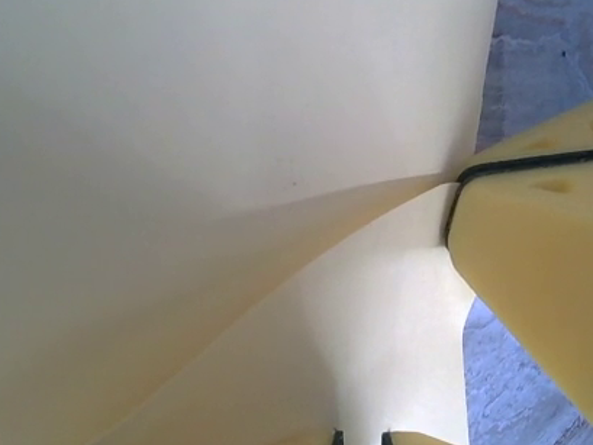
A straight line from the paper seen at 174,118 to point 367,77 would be 2.8 cm long.
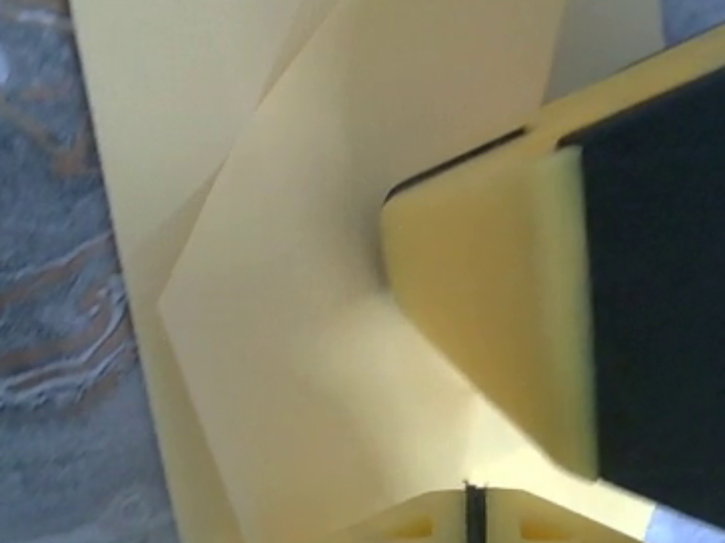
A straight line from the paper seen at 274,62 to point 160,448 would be 5.0 cm long.
